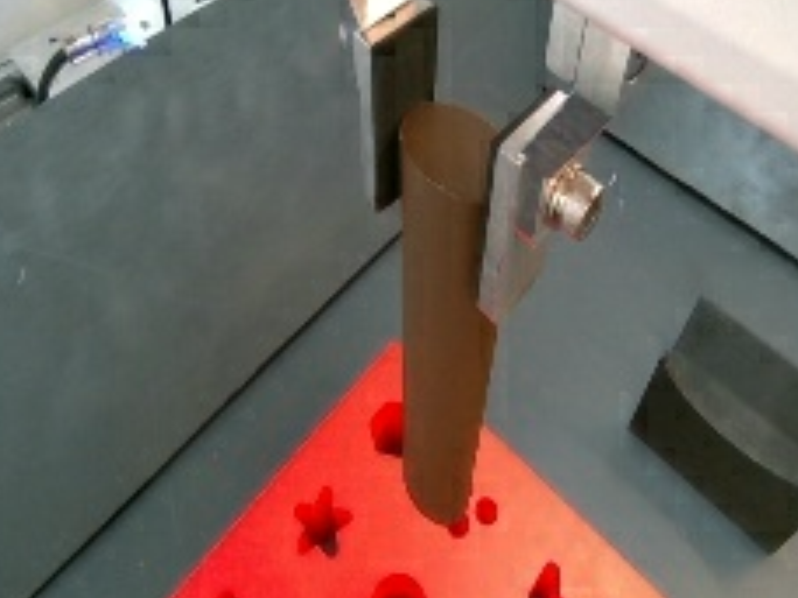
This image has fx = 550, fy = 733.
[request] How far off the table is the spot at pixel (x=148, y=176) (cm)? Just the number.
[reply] 11.6
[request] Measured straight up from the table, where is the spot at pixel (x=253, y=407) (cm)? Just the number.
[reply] 0.0
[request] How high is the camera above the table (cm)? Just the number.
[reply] 38.7
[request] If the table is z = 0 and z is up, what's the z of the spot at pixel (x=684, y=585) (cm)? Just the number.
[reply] 0.0
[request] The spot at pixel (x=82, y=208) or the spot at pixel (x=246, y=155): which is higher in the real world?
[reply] spot at pixel (x=82, y=208)
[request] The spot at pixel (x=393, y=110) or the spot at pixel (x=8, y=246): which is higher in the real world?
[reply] spot at pixel (x=393, y=110)
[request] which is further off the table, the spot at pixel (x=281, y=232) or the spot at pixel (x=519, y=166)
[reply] spot at pixel (x=519, y=166)
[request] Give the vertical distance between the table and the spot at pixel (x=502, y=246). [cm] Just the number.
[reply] 29.3
